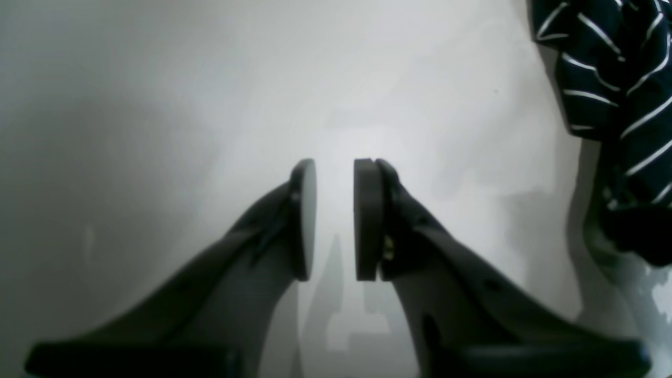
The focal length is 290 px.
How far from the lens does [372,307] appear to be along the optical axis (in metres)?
0.19

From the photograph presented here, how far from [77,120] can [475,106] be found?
0.880ft

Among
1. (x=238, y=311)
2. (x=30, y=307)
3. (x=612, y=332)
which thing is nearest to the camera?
(x=238, y=311)

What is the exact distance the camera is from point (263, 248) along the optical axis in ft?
0.26

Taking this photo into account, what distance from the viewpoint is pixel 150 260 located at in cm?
16.7

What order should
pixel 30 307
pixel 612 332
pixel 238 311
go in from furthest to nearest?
1. pixel 612 332
2. pixel 30 307
3. pixel 238 311

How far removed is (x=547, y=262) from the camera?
214 millimetres

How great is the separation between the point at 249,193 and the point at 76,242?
0.10 meters

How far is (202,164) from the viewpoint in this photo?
0.18 m

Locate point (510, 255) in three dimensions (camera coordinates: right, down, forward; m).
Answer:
(0.124, 0.047, 0.210)

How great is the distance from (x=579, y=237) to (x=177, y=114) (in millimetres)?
304

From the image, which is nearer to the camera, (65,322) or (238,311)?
(238,311)

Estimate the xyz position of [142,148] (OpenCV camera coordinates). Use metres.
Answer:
(-0.121, -0.026, 0.173)

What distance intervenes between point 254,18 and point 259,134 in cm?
8.2

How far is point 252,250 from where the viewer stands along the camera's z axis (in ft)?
0.24

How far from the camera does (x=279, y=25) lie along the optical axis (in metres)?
0.20

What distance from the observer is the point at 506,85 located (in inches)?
9.00

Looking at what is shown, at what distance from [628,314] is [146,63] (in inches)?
15.24

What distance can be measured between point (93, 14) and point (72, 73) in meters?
0.04

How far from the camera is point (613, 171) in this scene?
212mm

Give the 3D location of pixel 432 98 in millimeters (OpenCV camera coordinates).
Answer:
(68, -70, 214)

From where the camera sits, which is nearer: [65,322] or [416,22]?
[65,322]

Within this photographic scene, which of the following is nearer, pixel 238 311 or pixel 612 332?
pixel 238 311
